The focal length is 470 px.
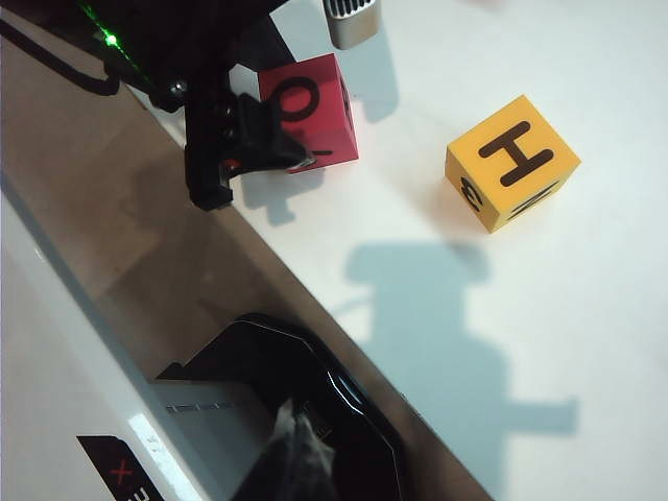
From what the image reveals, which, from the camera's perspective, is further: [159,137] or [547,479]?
[159,137]

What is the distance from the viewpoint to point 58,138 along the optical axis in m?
1.291

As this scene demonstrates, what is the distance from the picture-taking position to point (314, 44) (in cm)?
35.4

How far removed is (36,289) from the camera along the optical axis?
0.366 m

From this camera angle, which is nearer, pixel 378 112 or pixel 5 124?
pixel 378 112

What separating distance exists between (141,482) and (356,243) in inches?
8.62

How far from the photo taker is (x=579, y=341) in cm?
28.0

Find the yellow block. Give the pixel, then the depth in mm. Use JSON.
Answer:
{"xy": [511, 161], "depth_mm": 258}

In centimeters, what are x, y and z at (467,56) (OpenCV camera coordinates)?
(8.8, -13.2, 32.9)

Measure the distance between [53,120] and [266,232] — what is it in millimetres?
1264

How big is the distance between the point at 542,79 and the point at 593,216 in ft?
0.319

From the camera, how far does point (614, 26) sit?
12.31 inches

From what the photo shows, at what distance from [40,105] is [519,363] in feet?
4.846

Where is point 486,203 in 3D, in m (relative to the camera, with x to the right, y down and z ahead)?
(0.082, -0.026, 0.266)

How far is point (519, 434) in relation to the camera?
0.908 ft

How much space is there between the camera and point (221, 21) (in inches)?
8.18

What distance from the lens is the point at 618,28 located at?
0.312 m

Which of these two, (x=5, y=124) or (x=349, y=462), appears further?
(x=5, y=124)
